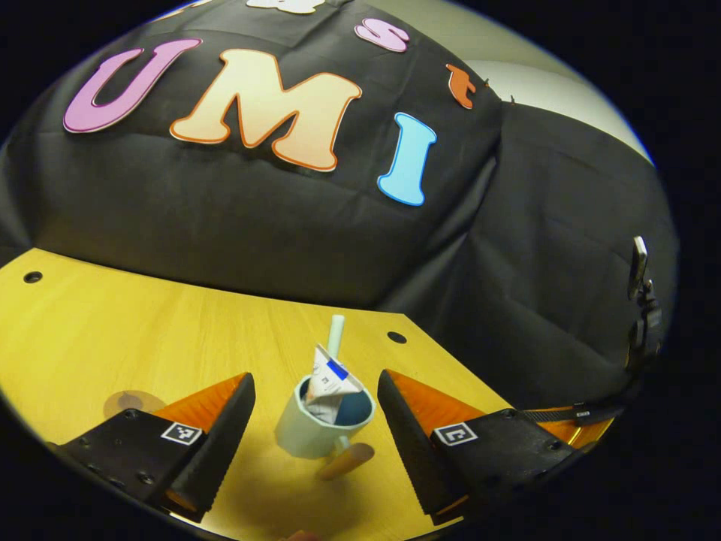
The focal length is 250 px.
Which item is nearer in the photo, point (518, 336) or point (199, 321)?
point (199, 321)

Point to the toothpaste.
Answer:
[329, 385]

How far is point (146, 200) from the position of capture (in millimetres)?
293

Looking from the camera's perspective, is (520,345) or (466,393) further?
(520,345)

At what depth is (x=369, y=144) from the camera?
482 millimetres

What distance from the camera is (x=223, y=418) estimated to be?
0.074m

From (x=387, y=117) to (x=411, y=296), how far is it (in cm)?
58.4

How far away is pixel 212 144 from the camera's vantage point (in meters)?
0.318

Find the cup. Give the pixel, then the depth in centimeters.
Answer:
[320,430], 15.0 centimeters

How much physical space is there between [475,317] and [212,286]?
0.764m

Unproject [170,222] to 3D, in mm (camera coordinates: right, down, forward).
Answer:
(-356, -110, 343)

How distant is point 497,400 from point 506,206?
2.172 ft

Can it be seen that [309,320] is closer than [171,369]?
No

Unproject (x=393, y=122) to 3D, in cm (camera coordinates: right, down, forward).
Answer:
(9.7, -40.5, 48.1)

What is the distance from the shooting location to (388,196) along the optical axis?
22.39 inches

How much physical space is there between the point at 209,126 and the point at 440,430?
52.5 cm

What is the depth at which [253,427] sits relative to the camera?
19.4cm

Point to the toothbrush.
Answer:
(335, 336)

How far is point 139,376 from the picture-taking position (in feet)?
0.546

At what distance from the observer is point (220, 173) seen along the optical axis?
0.356 metres
